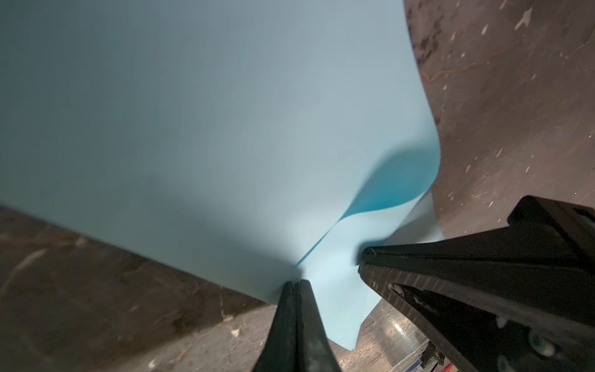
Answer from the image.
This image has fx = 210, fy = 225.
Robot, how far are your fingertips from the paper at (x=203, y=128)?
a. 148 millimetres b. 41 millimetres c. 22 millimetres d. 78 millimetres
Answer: d.
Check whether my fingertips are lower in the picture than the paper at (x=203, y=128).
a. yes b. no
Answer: a.
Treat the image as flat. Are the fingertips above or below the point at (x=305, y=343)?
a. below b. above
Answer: b.
